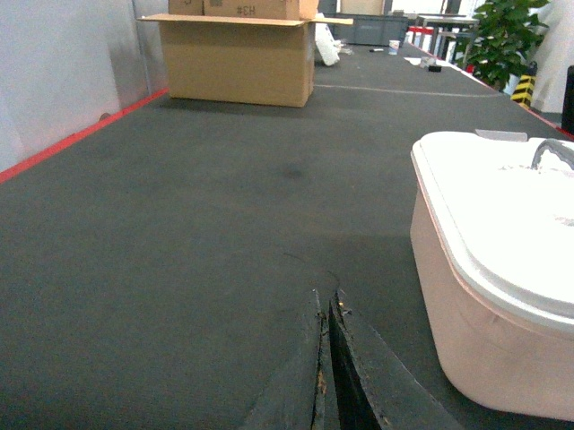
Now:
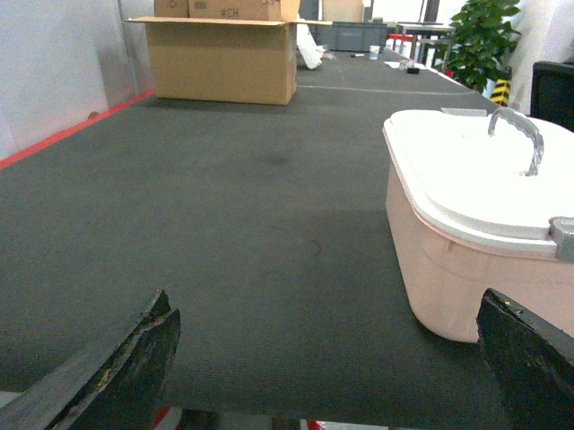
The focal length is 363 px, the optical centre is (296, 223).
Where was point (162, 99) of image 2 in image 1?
[175, 100]
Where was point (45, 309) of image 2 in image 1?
[43, 350]
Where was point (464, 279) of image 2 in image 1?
[510, 354]
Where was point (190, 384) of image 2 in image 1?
out of view
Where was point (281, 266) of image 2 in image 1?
[296, 303]
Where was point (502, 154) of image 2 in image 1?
[551, 195]
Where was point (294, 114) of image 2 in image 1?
[311, 118]
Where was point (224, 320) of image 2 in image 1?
[234, 370]
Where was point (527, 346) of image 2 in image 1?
on the gripper
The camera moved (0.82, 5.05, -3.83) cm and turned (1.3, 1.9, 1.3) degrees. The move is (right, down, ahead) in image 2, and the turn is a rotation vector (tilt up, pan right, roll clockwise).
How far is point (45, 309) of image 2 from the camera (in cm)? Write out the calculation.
Match in image 1: (43, 350)
Lens distortion: small
Without the rotation = (43, 350) rotated by (-1.3, -1.9, -1.3) degrees = (26, 369)
Disparity in y = 369 - 309 = 60 px
Pixels from centre = 369 - 223 = 146 px
Depth = (focal length · move down - pixels from centre · move ahead) / disparity = (363 · 5.05 - 146 · (-3.83)) / 60 = (1833.15 - (-559.18)) / 60 = 2392.33 / 60 = 39.9 cm
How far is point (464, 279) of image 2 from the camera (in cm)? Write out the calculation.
Match in image 1: (510, 354)
Lens distortion: small
Without the rotation = (510, 354) rotated by (-1.3, -1.9, -1.3) degrees = (499, 356)
Disparity in y = 356 - 279 = 77 px
Pixels from centre = 356 - 223 = 133 px
Depth = (focal length · move down - pixels from centre · move ahead) / disparity = (363 · 5.05 - 133 · (-3.83)) / 77 = (1833.15 - (-509.39)) / 77 = 2342.54 / 77 = 30.4 cm
